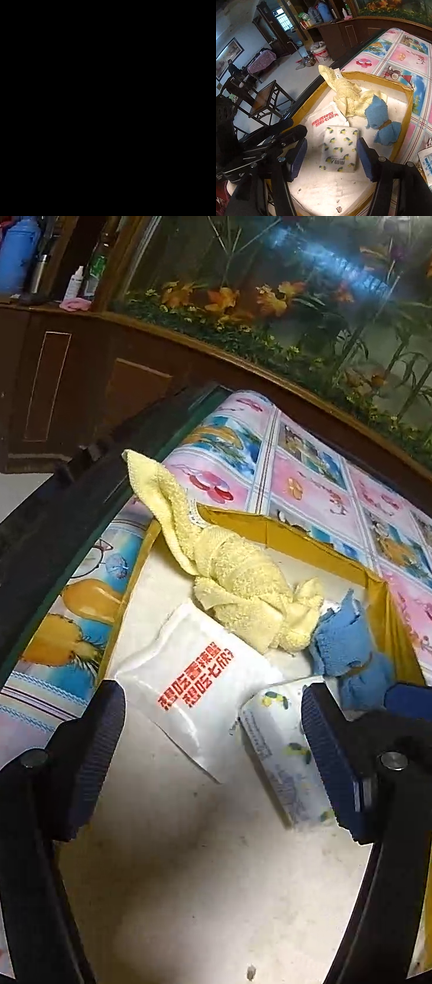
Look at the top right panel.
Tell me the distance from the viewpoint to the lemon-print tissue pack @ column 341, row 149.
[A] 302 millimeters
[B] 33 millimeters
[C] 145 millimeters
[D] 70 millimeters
C

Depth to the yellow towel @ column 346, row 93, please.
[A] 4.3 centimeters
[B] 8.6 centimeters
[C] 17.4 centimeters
C

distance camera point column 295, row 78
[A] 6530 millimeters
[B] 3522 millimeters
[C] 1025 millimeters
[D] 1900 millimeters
D

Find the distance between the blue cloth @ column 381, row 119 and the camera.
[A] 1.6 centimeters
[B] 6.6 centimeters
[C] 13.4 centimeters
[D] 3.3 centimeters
C

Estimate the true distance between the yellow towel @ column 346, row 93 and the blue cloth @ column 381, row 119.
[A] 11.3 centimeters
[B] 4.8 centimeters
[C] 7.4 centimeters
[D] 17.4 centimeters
C

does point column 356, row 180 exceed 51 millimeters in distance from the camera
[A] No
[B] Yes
B

